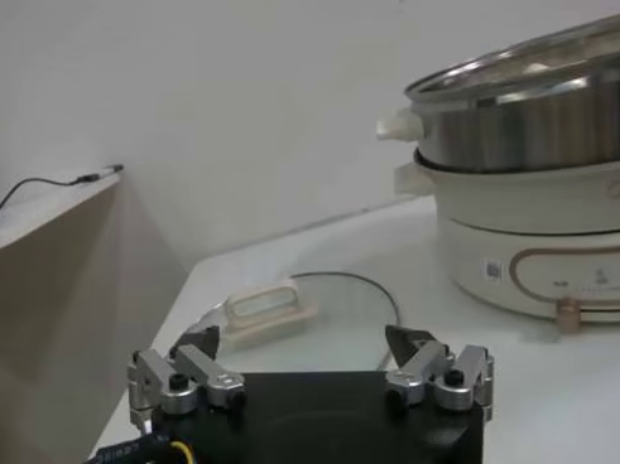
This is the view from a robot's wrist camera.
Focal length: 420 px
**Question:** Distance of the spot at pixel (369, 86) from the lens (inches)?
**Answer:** about 28.0 in

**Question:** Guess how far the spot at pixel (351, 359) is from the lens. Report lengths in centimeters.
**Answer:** about 40.8 cm

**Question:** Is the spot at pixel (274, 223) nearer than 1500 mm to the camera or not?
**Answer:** yes

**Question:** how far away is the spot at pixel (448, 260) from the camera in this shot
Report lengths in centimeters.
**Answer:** about 45.9 cm

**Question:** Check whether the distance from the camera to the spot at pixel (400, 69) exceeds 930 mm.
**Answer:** no

